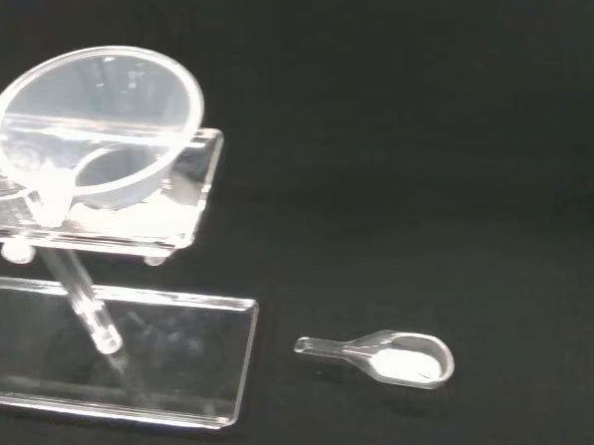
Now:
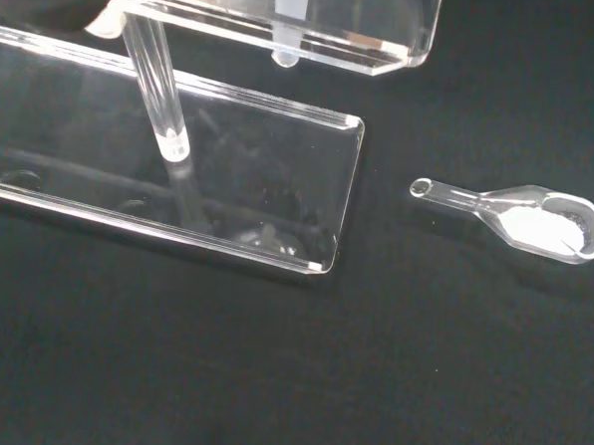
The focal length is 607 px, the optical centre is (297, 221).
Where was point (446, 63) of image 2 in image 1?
[319, 249]
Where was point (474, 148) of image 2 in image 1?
[346, 309]
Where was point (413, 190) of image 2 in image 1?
[296, 347]
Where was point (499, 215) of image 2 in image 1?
[370, 358]
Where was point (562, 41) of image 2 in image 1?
[406, 221]
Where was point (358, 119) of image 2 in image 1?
[253, 301]
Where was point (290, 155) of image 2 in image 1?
[201, 335]
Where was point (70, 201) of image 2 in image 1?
[27, 397]
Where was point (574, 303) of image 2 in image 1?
[438, 420]
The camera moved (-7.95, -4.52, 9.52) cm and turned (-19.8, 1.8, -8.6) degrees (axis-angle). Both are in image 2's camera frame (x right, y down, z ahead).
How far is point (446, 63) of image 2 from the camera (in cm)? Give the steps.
In image 1: (319, 249)
Lens distortion: small
With the camera's turn undone = (319, 249) rotated by (19.8, -1.8, 8.6) degrees = (312, 36)
Shift in x = 312 - 446 = -134 px
Pixels from centre = 312 - 297 = 15 px
Depth = (focal length * move right - pixels from centre * move ahead) / shift = (607 * (-7.95) - 15 * 9.52) / (-134) = (-4825.65 - 142.8) / (-134) = -4968.45 / (-134) = 37.1 cm
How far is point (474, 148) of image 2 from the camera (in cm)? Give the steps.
In image 1: (346, 309)
Lens distortion: small
With the camera's turn undone = (346, 309) rotated by (19.8, -1.8, 8.6) degrees = (329, 103)
Shift in x = 329 - 474 = -145 px
Pixels from centre = 329 - 297 = 32 px
Depth = (focal length * move right - pixels from centre * move ahead) / shift = (607 * (-7.95) - 32 * 9.52) / (-145) = (-4825.65 - 304.64) / (-145) = -5130.29 / (-145) = 35.4 cm
